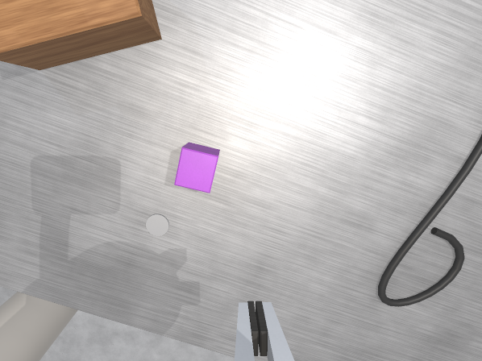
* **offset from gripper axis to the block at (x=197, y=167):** 3 cm left; 4 cm up
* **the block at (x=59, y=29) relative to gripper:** 11 cm left; 13 cm up; 8 cm forward
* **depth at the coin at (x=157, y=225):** 26 cm
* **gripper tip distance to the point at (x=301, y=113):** 17 cm
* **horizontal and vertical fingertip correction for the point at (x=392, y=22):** 11 cm right; 15 cm up
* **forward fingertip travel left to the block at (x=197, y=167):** 10 cm
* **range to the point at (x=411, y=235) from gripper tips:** 21 cm
